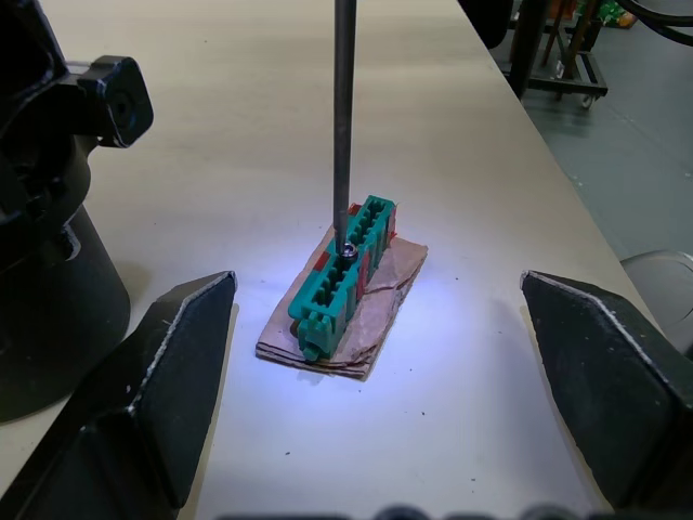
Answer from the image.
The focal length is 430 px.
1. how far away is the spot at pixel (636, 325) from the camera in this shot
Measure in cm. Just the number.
7.3
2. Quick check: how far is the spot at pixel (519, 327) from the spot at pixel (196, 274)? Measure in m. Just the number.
0.083
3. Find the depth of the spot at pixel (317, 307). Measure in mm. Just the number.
90
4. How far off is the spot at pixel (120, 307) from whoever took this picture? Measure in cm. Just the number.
10.1
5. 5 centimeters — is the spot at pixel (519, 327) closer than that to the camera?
No
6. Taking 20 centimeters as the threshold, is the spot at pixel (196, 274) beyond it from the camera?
No
